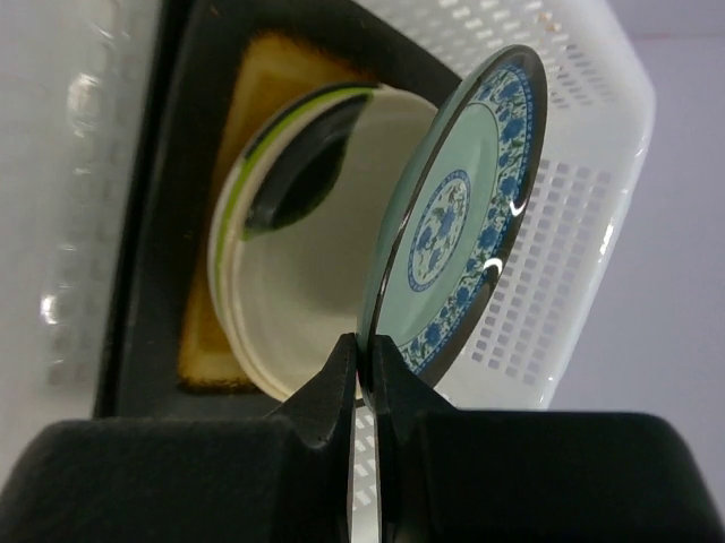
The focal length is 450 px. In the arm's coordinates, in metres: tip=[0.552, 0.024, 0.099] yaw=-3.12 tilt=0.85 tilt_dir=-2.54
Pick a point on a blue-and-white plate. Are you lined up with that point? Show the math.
Blue-and-white plate: pixel (458, 215)
Going straight down, the gripper lands at: (257, 284)
Gap right in the image ≈ 0.072 m
Gap up in the image ≈ 0.026 m
Image right, in the arm's axes = (cos(yaw), sin(yaw)) = (cos(-3.12), sin(-3.12)) = (-1.000, -0.022)
Image up, in the arm's axes = (-sin(yaw), cos(yaw)) = (0.022, -1.000)
Move = gap right · image right + gap up · image up = 0.072 · (-1.000, -0.022) + 0.026 · (0.022, -1.000) = (-0.071, -0.028) m
Goal = tip + move = (0.552, 0.024) + (-0.071, -0.028) = (0.481, -0.004) m
Length of the move = √((-0.071)² + (-0.028)²) = 0.076 m
Lined up (within 0.02 m)? 0.076 ≥ 0.02, so no
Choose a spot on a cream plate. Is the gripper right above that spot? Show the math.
Cream plate: pixel (306, 306)
Going straight down, the gripper lands at: (257, 284)
Gap right in the image ≈ 0.025 m
Gap up in the image ≈ -0.020 m
Image right, in the arm's axes = (cos(yaw), sin(yaw)) = (cos(-3.12), sin(-3.12)) = (-1.000, -0.022)
Image up, in the arm's axes = (-sin(yaw), cos(yaw)) = (0.022, -1.000)
Move = gap right · image right + gap up · image up = 0.025 · (-1.000, -0.022) + (-0.020) · (0.022, -1.000) = (-0.025, 0.019) m
Goal = tip + move = (0.552, 0.024) + (-0.025, 0.019) = (0.527, 0.043) m
Length of the move = √((-0.025)² + 0.019²) = 0.031 m
Lined up (within 0.02 m)? 0.031 ≥ 0.02, so no
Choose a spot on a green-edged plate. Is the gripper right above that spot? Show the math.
Green-edged plate: pixel (223, 233)
Going straight down, the gripper lands at: (257, 284)
Gap right in the image ≈ -0.012 m
Gap up in the image ≈ 0.026 m
Image right, in the arm's axes = (cos(yaw), sin(yaw)) = (cos(-3.12), sin(-3.12)) = (-1.000, -0.022)
Image up, in the arm's axes = (-sin(yaw), cos(yaw)) = (0.022, -1.000)
Move = gap right · image right + gap up · image up = -0.012 · (-1.000, -0.022) + 0.026 · (0.022, -1.000) = (0.013, -0.026) m
Goal = tip + move = (0.552, 0.024) + (0.013, -0.026) = (0.565, -0.002) m
Length of the move = √(0.013² + (-0.026)²) = 0.029 m
Lined up (within 0.02 m)? 0.029 ≥ 0.02, so no
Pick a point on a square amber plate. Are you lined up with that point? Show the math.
Square amber plate: pixel (267, 79)
Going straight down, the gripper lands at: (257, 284)
Gap right in the image ≈ 0.022 m
Gap up in the image ≈ 0.082 m
Image right, in the arm's axes = (cos(yaw), sin(yaw)) = (cos(-3.12), sin(-3.12)) = (-1.000, -0.022)
Image up, in the arm's axes = (-sin(yaw), cos(yaw)) = (0.022, -1.000)
Move = gap right · image right + gap up · image up = 0.022 · (-1.000, -0.022) + 0.082 · (0.022, -1.000) = (-0.020, -0.082) m
Goal = tip + move = (0.552, 0.024) + (-0.020, -0.082) = (0.532, -0.058) m
Length of the move = √((-0.020)² + (-0.082)²) = 0.084 m
Lined up (within 0.02 m)? 0.084 ≥ 0.02, so no
